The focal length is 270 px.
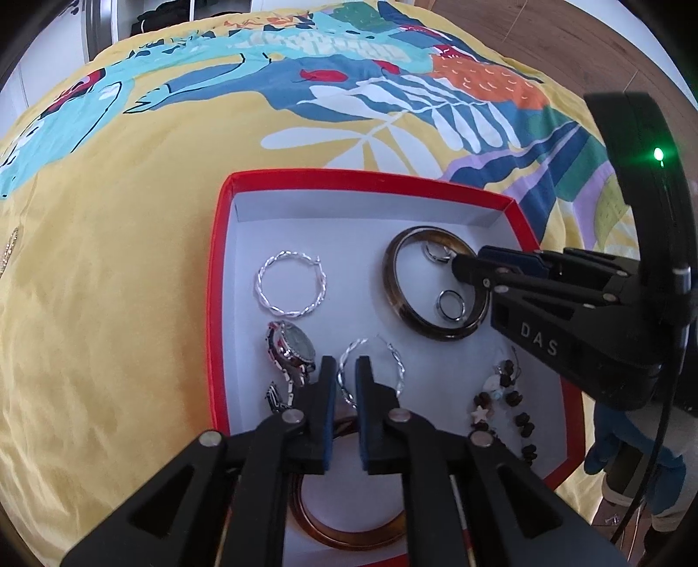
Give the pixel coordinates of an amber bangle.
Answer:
(349,537)

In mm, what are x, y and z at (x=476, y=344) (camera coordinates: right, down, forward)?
(83, 32, 154)

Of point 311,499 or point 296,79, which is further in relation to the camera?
point 296,79

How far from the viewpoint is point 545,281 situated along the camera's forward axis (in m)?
0.096

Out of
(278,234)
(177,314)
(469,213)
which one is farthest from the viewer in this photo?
(469,213)

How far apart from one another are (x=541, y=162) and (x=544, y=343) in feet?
1.142

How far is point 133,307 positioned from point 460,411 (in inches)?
7.72

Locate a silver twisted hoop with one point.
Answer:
(395, 367)

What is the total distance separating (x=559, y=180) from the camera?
0.269 meters

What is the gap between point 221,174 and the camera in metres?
0.161

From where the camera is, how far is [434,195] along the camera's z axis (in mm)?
161

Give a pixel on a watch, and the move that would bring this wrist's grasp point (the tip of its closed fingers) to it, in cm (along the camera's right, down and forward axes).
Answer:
(292, 349), offset (-2.4, -0.9, -1.1)

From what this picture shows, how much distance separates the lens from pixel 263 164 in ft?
0.562

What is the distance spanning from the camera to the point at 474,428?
13.2cm

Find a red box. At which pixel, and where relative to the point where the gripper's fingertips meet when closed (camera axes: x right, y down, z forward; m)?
(218, 284), offset (-0.056, -0.039, -0.021)

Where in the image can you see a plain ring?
[449,305]

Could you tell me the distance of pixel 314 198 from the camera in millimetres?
148

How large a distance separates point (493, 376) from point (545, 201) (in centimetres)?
22.3

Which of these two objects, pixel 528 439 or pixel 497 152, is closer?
pixel 528 439

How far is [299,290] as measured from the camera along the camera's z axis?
14.4 centimetres

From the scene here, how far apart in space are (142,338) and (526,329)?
0.178 metres

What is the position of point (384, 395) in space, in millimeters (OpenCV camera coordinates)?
(13, 35, 88)
